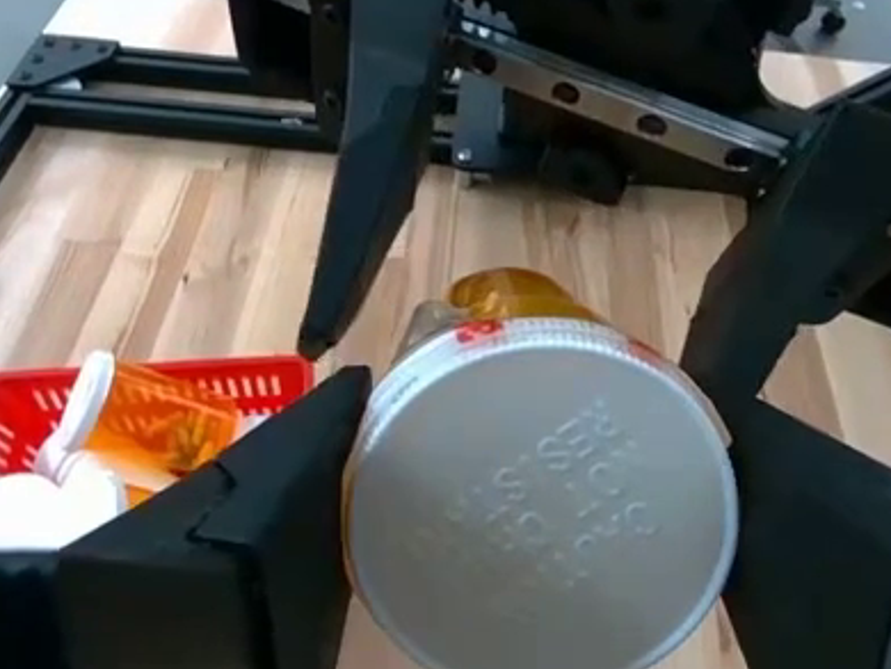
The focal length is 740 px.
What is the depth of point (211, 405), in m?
0.359
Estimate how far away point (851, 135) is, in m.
0.131
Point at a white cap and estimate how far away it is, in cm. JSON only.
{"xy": [547, 510], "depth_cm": 8.2}
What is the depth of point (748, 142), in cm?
15.8
